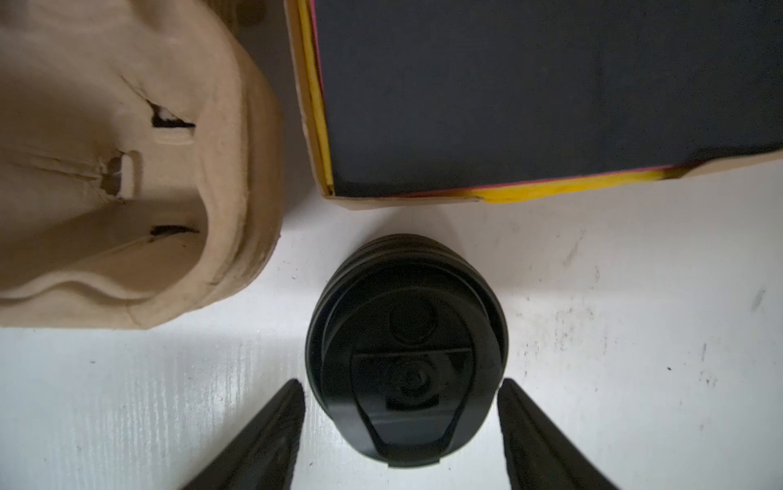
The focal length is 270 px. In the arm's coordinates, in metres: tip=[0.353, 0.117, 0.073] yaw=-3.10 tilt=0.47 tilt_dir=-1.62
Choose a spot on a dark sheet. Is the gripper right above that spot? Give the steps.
Dark sheet: pixel (485, 92)
Where the gripper would land: (395, 386)
Offset right in the picture ≈ 0.035 m
Offset up in the picture ≈ 0.106 m
Picture right, in the arm's axes = (cos(yaw), sin(yaw)) = (cos(-3.10), sin(-3.10)) = (-0.999, -0.042)
Picture up, in the arm's axes = (-sin(yaw), cos(yaw)) = (0.042, -0.999)
Move = offset right × picture right + offset up × picture up = 0.035 × (-0.999, -0.042) + 0.106 × (0.042, -0.999) = (-0.031, -0.107) m
Target = tip + move = (0.353, 0.117) + (-0.031, -0.107) = (0.322, 0.010) m
Length of the move = √((-0.031)² + (-0.107)²) = 0.111 m
Lined up (within 0.02 m)? 0.111 ≥ 0.02, so no
